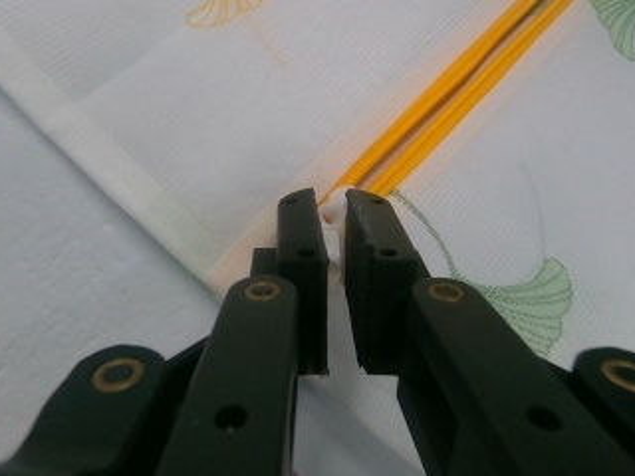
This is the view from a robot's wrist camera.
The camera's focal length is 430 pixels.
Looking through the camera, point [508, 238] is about 13.3 centimeters away.
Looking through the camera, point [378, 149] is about 12.9 centimeters away.
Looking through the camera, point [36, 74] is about 11.2 centimeters away.
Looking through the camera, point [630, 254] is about 13.7 centimeters away.
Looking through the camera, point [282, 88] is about 12.6 centimeters away.
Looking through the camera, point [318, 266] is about 7.4 centimeters away.
